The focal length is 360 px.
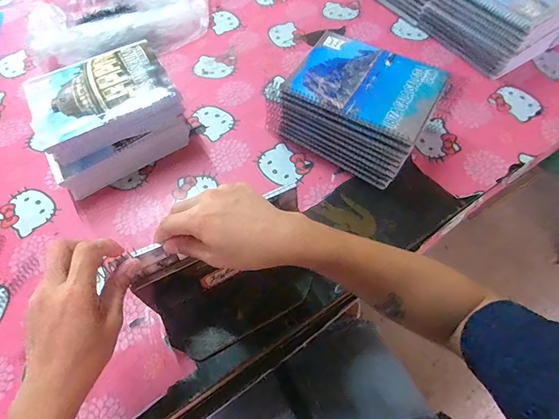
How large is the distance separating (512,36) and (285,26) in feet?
1.39

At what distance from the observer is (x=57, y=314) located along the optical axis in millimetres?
280

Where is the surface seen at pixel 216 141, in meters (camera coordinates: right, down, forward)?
(-0.109, -0.119, 0.604)

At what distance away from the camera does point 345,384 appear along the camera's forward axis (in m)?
0.60

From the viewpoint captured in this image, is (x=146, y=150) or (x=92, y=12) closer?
(x=146, y=150)

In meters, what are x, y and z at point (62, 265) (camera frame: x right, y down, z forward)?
(-0.183, 0.046, 0.300)

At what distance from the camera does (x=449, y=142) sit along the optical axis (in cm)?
60.3

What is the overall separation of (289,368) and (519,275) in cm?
141.1

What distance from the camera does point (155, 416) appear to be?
425 mm

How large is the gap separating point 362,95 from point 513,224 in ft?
4.36

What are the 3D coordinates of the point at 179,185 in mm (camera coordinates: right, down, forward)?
(-160, -40, 563)

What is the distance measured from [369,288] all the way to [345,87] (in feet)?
0.95

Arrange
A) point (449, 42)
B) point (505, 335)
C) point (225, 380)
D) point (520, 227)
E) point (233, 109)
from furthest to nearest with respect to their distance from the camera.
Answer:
point (520, 227), point (449, 42), point (233, 109), point (225, 380), point (505, 335)

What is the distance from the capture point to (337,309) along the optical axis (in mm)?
498

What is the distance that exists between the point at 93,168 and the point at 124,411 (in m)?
0.33

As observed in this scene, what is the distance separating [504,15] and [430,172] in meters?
0.30

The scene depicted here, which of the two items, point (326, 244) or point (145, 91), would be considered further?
point (145, 91)

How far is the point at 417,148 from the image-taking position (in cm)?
58.9

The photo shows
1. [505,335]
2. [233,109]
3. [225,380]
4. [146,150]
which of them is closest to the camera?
[505,335]

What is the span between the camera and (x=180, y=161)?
0.58 m

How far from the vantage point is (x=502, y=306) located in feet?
1.14

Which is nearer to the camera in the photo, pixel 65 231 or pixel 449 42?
pixel 65 231

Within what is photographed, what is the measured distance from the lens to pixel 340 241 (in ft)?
1.08
